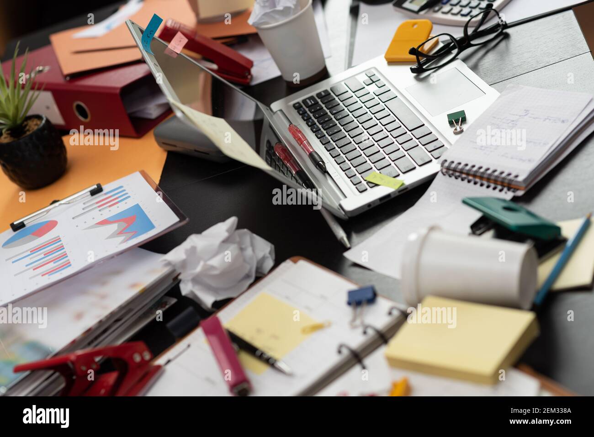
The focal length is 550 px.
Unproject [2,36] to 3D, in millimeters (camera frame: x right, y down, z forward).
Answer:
(-1330, -824, 2482)

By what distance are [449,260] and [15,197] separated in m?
1.03

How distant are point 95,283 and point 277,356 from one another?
0.37 m

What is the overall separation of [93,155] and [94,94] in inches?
5.6

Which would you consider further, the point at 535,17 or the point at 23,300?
the point at 535,17

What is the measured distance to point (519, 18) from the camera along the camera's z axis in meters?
1.13

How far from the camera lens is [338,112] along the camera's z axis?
41.1 inches

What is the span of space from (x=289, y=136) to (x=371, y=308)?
17.6 inches

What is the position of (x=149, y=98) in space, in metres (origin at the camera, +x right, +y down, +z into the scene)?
(-0.35, -0.29, 1.32)

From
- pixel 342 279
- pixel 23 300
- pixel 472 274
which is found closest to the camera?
pixel 472 274

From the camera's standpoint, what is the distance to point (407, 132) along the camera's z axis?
931mm

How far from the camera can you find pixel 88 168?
4.15 ft

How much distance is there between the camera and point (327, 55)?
128cm

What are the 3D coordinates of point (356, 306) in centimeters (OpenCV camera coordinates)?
(7, 11, 68)

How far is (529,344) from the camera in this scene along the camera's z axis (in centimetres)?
59

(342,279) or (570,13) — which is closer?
(342,279)

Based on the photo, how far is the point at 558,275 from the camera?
2.12 ft

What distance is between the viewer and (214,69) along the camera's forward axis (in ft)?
4.26

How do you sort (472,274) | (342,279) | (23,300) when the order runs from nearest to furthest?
(472,274) → (342,279) → (23,300)

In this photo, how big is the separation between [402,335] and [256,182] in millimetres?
505

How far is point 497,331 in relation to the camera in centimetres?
56

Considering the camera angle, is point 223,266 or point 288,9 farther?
point 288,9
